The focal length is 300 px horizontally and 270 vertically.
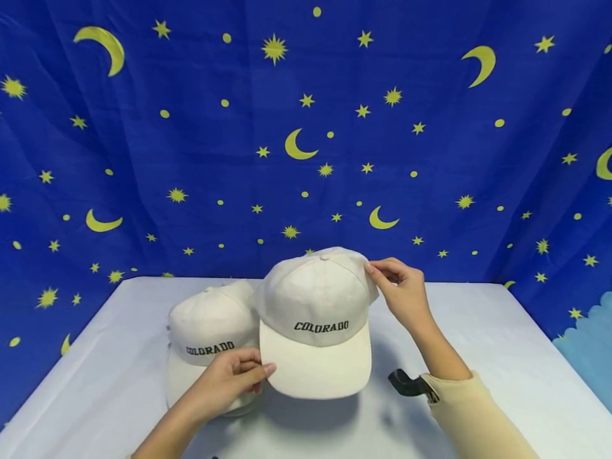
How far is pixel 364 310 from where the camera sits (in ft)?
1.56

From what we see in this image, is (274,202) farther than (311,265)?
Yes

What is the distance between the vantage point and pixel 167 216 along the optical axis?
672 mm

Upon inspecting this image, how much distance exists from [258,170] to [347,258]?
307 mm

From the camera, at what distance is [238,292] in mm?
530

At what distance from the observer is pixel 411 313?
0.43m

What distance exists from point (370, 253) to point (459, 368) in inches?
15.76

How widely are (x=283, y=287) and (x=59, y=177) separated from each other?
482mm

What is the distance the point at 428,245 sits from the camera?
73.6 centimetres

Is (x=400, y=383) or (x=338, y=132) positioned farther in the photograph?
(x=338, y=132)

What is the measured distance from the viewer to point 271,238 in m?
0.74

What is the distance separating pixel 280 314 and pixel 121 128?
1.501ft

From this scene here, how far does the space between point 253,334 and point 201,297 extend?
115 millimetres

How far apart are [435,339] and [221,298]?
13.32 inches

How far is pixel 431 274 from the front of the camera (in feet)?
2.61

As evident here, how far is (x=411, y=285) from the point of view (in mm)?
451

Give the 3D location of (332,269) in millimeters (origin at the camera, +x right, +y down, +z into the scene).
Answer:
(38, 64, 435)

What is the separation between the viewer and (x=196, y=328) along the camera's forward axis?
490 mm

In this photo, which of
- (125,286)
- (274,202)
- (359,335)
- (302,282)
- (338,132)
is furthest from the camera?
(125,286)

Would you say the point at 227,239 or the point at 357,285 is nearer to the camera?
the point at 357,285

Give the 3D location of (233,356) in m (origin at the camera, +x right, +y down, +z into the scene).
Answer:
(-0.104, 0.203, 0.435)

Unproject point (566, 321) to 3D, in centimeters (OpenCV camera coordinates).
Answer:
(55.1, 21.8, 63.3)

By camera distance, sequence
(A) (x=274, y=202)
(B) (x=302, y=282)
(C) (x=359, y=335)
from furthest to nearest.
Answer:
(A) (x=274, y=202), (C) (x=359, y=335), (B) (x=302, y=282)
